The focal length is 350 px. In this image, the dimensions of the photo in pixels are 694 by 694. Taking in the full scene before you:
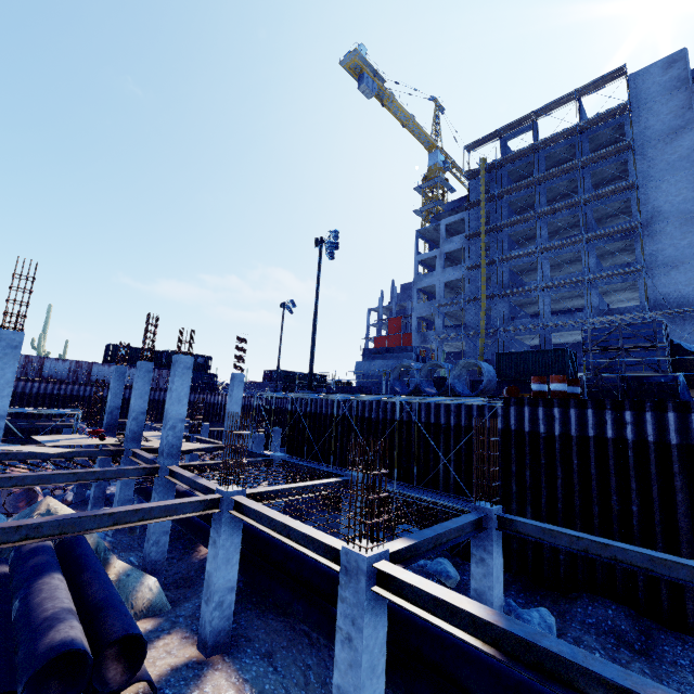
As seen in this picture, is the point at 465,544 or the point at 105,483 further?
the point at 105,483

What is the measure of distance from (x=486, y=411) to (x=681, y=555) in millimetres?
6581

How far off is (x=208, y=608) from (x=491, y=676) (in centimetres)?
671

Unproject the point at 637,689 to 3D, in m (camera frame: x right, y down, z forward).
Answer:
(2.86, 3.37, 3.42)

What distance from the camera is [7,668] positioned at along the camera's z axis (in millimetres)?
6449

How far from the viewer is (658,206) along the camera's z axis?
30266 mm

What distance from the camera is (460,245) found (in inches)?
1715

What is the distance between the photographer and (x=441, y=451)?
49.9ft

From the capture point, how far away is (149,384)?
673 inches

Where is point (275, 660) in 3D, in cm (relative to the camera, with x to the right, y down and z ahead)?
(-184, 813, 898)

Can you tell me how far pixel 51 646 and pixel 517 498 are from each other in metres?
13.3

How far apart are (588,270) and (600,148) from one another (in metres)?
12.4

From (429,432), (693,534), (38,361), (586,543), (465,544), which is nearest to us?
(586,543)

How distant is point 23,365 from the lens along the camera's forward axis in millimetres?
33812

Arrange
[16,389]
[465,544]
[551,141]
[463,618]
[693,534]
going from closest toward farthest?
1. [463,618]
2. [693,534]
3. [465,544]
4. [16,389]
5. [551,141]

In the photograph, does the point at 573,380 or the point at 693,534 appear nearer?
the point at 693,534

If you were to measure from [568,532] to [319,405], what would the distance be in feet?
49.3

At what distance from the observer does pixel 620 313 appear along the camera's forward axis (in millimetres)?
30906

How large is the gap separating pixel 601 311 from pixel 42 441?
41676 mm

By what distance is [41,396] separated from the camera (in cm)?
3275

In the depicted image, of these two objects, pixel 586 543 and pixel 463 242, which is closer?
pixel 586 543

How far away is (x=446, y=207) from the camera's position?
55688mm

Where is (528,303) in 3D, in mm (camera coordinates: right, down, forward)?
(20774, -5023, 39688)
